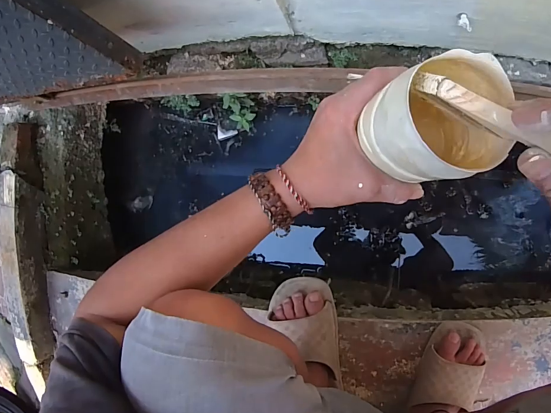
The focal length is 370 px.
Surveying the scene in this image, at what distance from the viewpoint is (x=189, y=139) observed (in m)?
0.986

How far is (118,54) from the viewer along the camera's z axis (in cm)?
44.6

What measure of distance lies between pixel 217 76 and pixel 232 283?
1.504ft

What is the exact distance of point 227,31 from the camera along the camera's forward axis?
0.650 m

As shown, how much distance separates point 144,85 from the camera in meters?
0.614

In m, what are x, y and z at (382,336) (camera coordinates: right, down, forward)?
(0.167, 0.211, 0.541)

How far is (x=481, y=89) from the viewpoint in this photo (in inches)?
8.65

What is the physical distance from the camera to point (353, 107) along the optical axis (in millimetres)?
262

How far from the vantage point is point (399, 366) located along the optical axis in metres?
0.530

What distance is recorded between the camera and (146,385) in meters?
0.188

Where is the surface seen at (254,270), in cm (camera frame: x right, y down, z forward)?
(-5.1, 14.8, 83.7)

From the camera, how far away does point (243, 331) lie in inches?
9.48

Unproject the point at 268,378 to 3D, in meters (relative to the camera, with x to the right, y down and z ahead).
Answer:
(-0.007, 0.112, 0.220)
